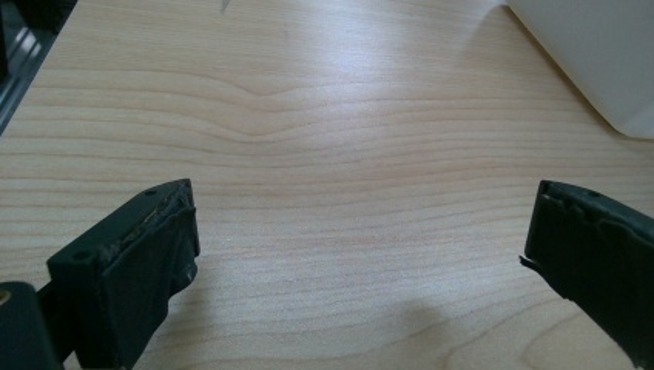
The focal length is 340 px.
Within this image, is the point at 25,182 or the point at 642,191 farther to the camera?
the point at 642,191

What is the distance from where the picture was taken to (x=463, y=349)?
108mm

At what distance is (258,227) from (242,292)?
2.3 centimetres

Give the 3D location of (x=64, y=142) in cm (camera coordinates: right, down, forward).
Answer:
(-9.9, -1.6, 12.5)

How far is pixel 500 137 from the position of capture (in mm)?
171

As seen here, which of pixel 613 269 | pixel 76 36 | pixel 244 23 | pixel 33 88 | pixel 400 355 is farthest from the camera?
pixel 244 23

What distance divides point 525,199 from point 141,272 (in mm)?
152

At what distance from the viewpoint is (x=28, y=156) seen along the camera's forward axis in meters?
0.119

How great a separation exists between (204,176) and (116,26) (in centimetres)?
10.4

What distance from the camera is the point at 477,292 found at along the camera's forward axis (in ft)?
0.395

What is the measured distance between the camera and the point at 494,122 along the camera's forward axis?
177mm

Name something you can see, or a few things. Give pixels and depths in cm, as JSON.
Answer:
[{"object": "bin", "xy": [602, 53], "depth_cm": 18.4}]

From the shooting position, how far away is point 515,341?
4.43 inches

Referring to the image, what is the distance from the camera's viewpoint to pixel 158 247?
67 mm

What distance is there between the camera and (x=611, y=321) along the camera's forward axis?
7.1 centimetres

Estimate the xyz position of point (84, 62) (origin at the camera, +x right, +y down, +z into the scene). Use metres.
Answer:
(-0.109, -0.055, 0.149)

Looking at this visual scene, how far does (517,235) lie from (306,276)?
9.0 centimetres
